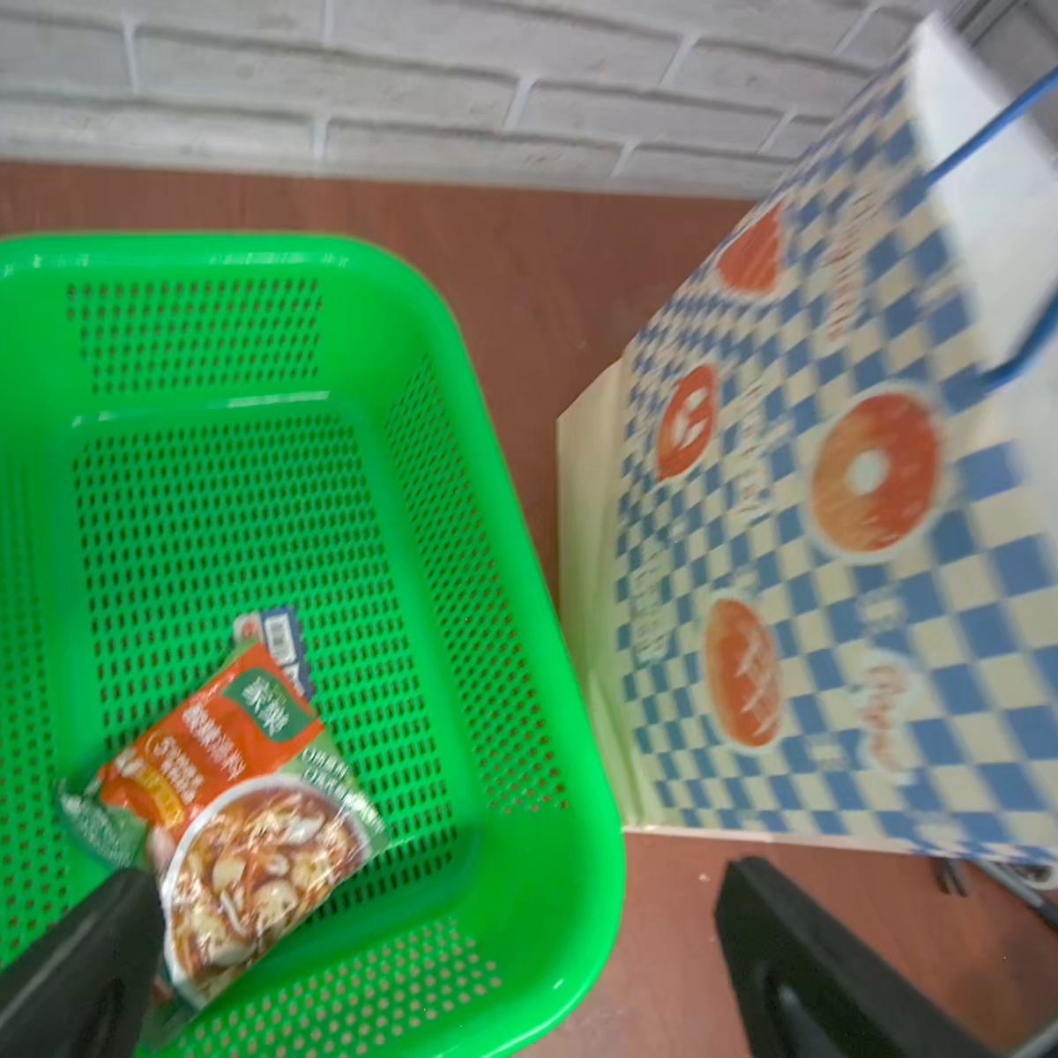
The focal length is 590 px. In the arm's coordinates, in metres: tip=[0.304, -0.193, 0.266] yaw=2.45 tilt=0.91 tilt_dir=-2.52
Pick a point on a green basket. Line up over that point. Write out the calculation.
Green basket: at (185, 431)
Going straight down, the gripper lands at: (306, 831)
Error right in the image ≈ -0.090 m
Error up in the image ≈ 0.210 m
Image right, in the arm's axes = (cos(yaw), sin(yaw)) = (cos(2.45), sin(2.45)) = (-0.770, 0.638)
Image up, in the arm's axes = (-sin(yaw), cos(yaw)) = (-0.638, -0.770)
Move = error right × image right + error up × image up = -0.090 × (-0.770, 0.638) + 0.210 × (-0.638, -0.770) = (-0.065, -0.219) m
Goal = tip + move = (0.304, -0.193) + (-0.065, -0.219) = (0.239, -0.412) m
Length of the move = √((-0.065)² + (-0.219)²) = 0.228 m
Lined up before the move (within 0.02 m)? 0.228 ≥ 0.02, so no
